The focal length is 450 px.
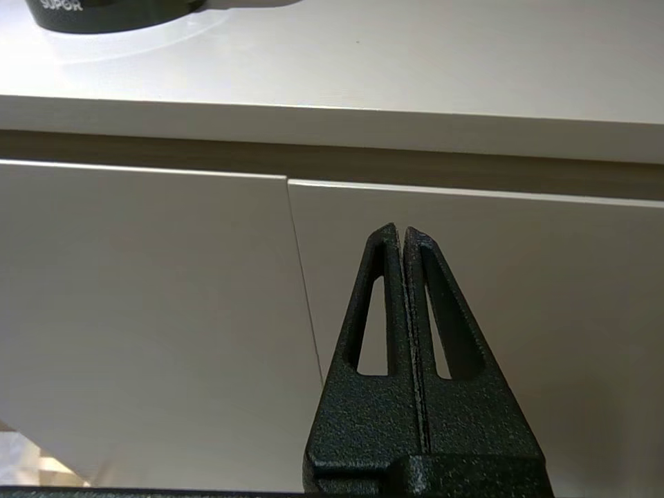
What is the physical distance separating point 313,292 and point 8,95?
232mm

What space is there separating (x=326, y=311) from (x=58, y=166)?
0.215m

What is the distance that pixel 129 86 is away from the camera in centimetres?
28.3

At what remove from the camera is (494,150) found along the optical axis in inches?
9.79

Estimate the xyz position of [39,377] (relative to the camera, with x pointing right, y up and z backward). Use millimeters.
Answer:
(-348, -154, -557)

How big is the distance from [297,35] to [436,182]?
0.148m

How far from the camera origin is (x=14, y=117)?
0.994ft

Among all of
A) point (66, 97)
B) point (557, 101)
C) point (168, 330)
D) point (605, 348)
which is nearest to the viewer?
point (557, 101)

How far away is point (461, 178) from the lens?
269 mm

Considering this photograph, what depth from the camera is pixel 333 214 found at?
11.62 inches

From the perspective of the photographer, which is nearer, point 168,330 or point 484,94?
point 484,94

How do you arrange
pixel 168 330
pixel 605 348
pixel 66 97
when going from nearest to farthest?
pixel 66 97
pixel 605 348
pixel 168 330

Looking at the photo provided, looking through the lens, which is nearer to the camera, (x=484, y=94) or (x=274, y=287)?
(x=484, y=94)

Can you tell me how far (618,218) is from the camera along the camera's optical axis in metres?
0.257

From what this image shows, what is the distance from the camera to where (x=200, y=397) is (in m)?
0.523

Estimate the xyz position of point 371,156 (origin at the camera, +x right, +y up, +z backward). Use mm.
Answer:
(24, 56, -274)

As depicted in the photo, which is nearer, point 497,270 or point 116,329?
point 497,270

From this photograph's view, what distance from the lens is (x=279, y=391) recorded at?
0.481m

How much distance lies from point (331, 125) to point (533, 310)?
200 mm

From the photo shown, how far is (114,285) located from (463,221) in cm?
29.5

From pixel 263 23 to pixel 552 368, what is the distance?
36.2 centimetres

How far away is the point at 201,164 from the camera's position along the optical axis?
0.983 feet

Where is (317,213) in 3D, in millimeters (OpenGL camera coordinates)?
(-9, 23, -297)
